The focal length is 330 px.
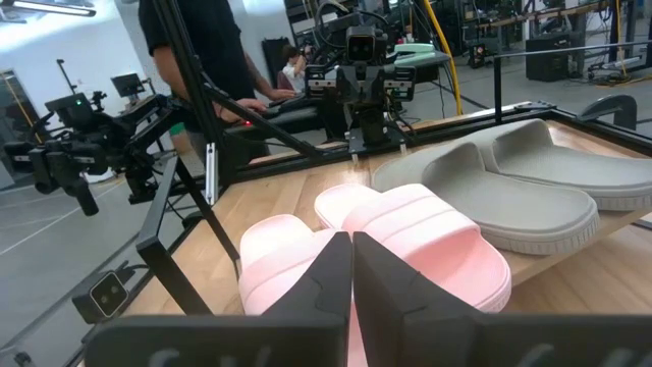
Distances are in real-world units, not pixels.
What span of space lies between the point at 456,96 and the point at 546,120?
43.0 cm

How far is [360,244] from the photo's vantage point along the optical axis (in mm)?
93

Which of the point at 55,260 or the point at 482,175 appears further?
the point at 55,260

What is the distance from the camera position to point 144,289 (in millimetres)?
458

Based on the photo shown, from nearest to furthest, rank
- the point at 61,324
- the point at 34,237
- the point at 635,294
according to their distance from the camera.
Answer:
the point at 635,294 < the point at 61,324 < the point at 34,237

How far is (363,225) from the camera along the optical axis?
10.61 inches

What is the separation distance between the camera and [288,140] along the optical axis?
753 millimetres

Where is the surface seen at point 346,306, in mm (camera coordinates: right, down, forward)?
(4, 22, 61)

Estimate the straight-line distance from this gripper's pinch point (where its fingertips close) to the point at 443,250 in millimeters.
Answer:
163

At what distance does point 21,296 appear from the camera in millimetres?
2485

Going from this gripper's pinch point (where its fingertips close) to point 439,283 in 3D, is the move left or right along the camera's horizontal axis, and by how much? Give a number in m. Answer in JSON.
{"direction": "right", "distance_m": 0.072}

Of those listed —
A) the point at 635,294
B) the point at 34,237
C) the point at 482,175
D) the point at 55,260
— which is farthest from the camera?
the point at 34,237

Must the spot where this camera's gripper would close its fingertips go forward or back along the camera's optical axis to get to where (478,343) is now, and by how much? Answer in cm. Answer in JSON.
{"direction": "back", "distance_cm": 6.9}

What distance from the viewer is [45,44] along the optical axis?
4726 millimetres

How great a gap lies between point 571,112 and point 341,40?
47.6 centimetres

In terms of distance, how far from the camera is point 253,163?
850 millimetres

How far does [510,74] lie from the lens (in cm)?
520.8

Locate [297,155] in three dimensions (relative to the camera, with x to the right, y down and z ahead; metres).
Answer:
(-0.062, -0.075, 0.812)

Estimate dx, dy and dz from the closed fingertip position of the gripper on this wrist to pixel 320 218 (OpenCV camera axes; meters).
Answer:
(-0.014, 0.019, 0.271)

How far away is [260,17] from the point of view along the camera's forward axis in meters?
5.735

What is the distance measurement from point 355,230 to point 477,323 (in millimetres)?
232

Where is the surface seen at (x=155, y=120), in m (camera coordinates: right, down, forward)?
(-0.441, -0.172, 0.864)

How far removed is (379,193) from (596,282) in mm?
218

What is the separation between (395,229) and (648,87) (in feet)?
14.475

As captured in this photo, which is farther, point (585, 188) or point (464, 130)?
point (464, 130)

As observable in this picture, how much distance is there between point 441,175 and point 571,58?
5.088m

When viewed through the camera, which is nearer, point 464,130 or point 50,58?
point 464,130
